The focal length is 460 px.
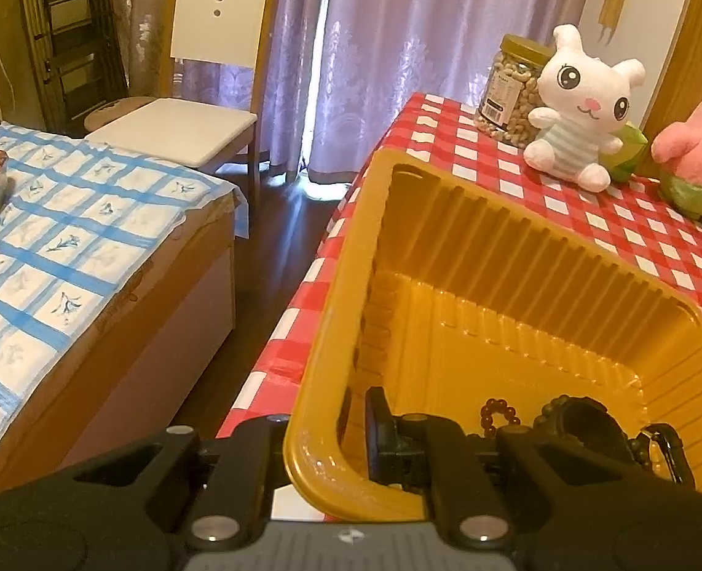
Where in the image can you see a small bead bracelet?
(500, 408)

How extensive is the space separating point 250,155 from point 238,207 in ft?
1.649

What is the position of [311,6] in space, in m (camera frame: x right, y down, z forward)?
(-0.129, -0.922, 1.320)

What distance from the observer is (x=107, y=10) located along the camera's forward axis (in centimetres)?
150.9

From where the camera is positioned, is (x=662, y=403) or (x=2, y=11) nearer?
(x=662, y=403)

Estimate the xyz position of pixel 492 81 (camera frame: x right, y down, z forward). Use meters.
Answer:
(0.185, -0.266, 0.540)

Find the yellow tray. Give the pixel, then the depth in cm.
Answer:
(485,240), 26.7 cm

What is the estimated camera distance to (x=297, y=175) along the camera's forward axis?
174.1cm

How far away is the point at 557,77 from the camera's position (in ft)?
1.471

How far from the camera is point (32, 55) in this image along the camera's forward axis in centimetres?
122.4

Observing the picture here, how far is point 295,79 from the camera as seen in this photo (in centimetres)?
149.7

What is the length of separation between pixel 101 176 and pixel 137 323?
0.360m

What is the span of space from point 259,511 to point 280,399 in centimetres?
17.2

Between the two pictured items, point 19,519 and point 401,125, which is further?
point 401,125

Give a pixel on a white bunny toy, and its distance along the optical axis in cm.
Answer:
[587, 111], 44.7 cm

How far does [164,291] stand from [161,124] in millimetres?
656

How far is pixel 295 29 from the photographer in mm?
1378

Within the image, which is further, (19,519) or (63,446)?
(63,446)

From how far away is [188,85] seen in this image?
1.597 meters

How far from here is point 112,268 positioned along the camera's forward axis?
660mm

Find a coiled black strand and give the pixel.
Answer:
(584, 425)
